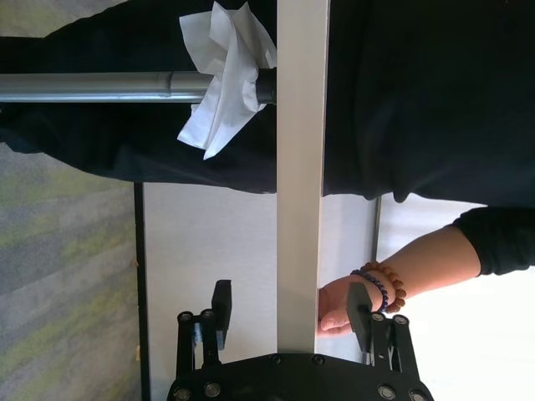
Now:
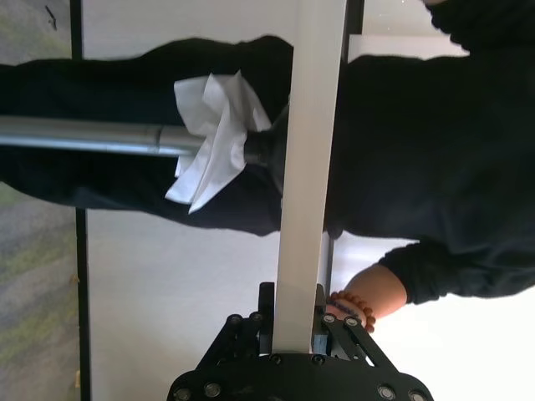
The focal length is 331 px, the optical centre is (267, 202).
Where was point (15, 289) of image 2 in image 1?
[88, 270]
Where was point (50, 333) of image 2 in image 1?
[115, 311]
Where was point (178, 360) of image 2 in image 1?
[227, 340]
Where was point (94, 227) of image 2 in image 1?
[149, 215]
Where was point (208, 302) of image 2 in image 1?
[255, 287]
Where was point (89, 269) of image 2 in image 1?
[147, 254]
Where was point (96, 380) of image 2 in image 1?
[153, 355]
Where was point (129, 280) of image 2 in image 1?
[183, 264]
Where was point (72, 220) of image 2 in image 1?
[131, 210]
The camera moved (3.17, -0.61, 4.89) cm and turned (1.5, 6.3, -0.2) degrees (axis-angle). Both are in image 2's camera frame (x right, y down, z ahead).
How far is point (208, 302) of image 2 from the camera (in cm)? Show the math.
In image 1: (255, 287)
Lens distortion: small
Without the rotation = (255, 287) rotated by (-1.5, -6.3, 0.2) degrees = (218, 297)
Shift in x = 218 - 208 = 10 px
Pixels from centre = 218 - 267 = -49 px
Depth = (focal length × move right - pixels from centre × move ahead) / shift = (331 × 3.17 - (-49) × 4.89) / 10 = (1049.27 - (-239.61)) / 10 = 1288.88 / 10 = 128.9 cm
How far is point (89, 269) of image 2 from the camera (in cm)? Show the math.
In image 1: (147, 254)
Lens distortion: small
Without the rotation = (147, 254) rotated by (-1.5, -6.3, 0.2) degrees = (103, 265)
Shift in x = 103 - 89 = 14 px
Pixels from centre = 103 - 267 = -164 px
Depth = (focal length × move right - pixels from centre × move ahead) / shift = (331 × 3.17 - (-164) × 4.89) / 14 = (1049.27 - (-801.96)) / 14 = 1851.23 / 14 = 132.2 cm
